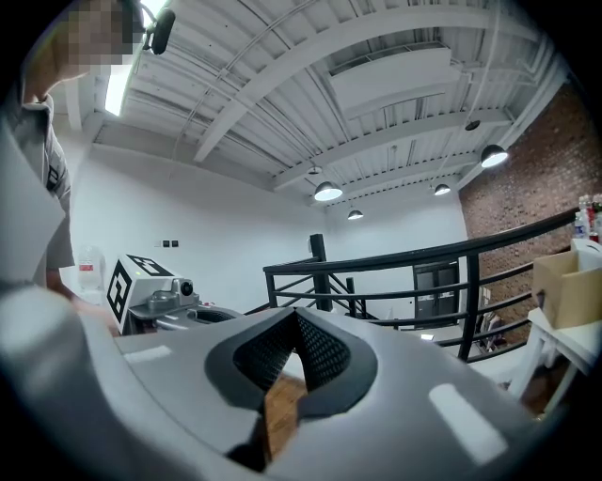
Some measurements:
(1) depth of the spot at column 380, row 182
a. 3.73 m b. 1.66 m c. 2.49 m d. 1.11 m
Solution: a
(2) Estimate depth: the spot at column 269, row 222.
a. 1.55 m b. 3.24 m
Solution: b
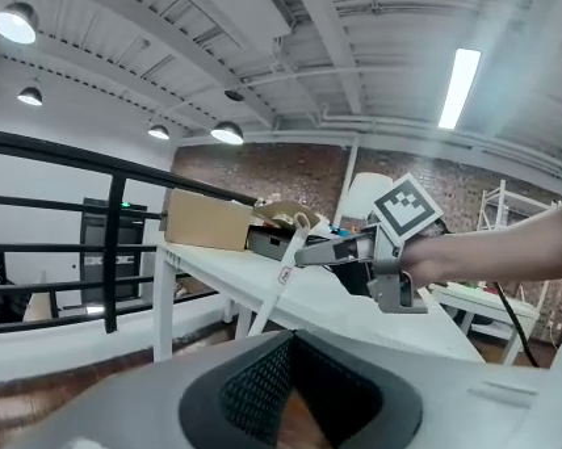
(3) depth of the spot at column 146, row 315
a. 1.05 m b. 1.52 m c. 0.72 m
Solution: a
(4) Estimate depth: the spot at column 256, row 193.
a. 0.83 m b. 1.42 m c. 2.45 m d. 4.21 m
Solution: d
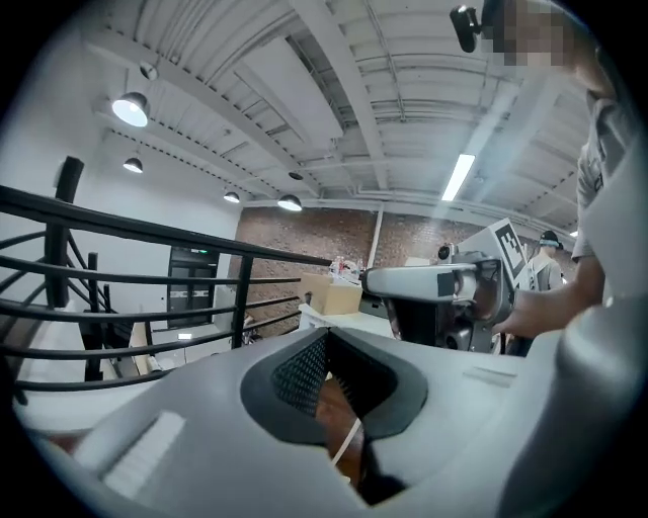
(5) depth of the spot at column 270, row 157
a. 7.92 m b. 4.60 m c. 1.55 m d. 2.67 m
Solution: d
(6) Estimate depth: the spot at column 442, row 182.
a. 1.27 m b. 0.63 m c. 5.19 m d. 2.57 m
Solution: d
